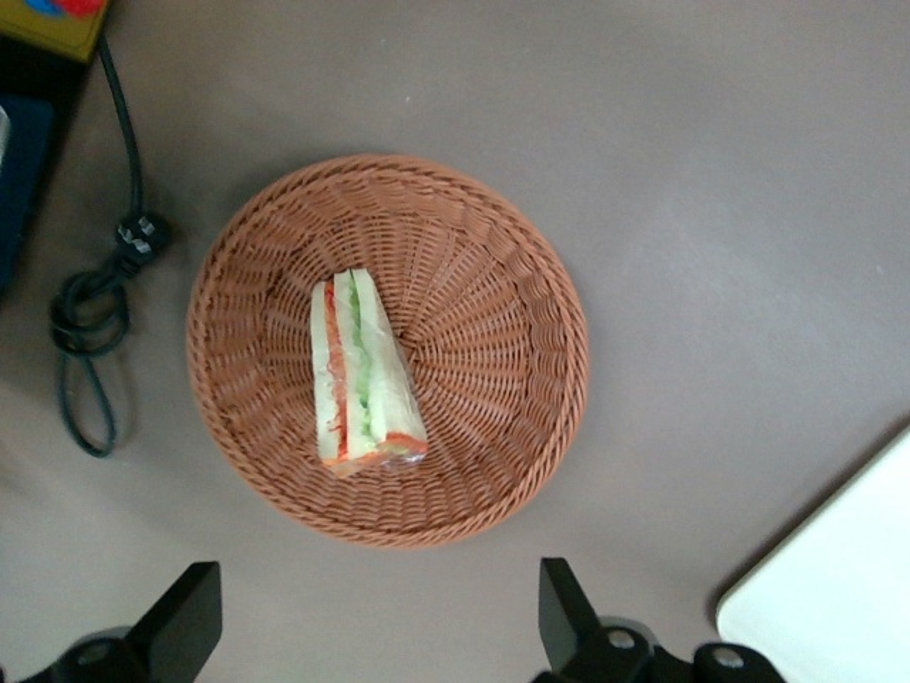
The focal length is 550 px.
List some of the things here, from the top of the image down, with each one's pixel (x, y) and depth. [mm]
1. yellow box: [67, 36], 371 mm
2. black coiled cable: [90, 313], 462 mm
3. brown wicker basket: [489, 323], 425 mm
4. wrapped sandwich: [367, 413], 345 mm
5. white tray: [831, 604], 472 mm

